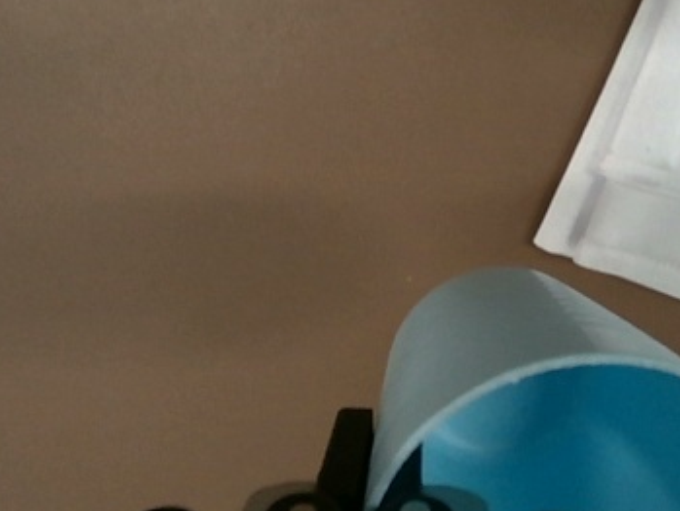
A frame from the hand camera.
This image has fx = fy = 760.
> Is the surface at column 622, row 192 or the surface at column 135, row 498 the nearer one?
The surface at column 622, row 192.
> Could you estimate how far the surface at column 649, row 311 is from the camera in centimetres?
31.7 cm.
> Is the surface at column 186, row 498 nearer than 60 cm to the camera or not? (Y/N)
Y.
